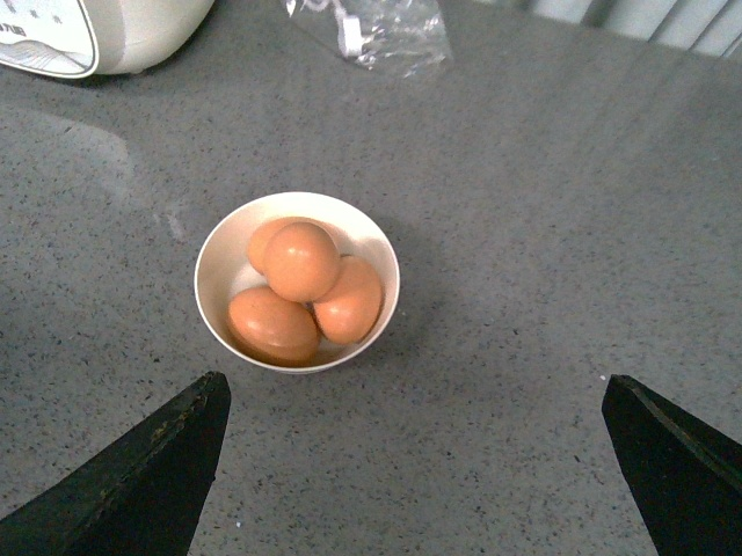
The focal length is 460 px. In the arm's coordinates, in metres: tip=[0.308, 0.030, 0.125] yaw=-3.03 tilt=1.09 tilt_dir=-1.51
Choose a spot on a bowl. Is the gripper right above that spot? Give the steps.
Bowl: at (215, 261)
Spot straight below the gripper: (351, 501)
Gap right in the image ~ -0.091 m
Gap up in the image ~ 0.126 m
Image right, in the arm's axes = (cos(yaw), sin(yaw)) = (cos(-3.03), sin(-3.03)) = (-0.994, -0.111)
Image up, in the arm's axes = (-sin(yaw), cos(yaw)) = (0.111, -0.994)
Move = gap right * image right + gap up * image up = -0.091 * (-0.994, -0.111) + 0.126 * (0.111, -0.994) = (0.104, -0.115) m
Target = tip + move = (0.308, 0.030) + (0.104, -0.115) = (0.412, -0.085) m
Distance to move = sqrt(0.104**2 + (-0.115)**2) = 0.155 m
Lined up (within 0.02 m)? 0.155 >= 0.02, so no
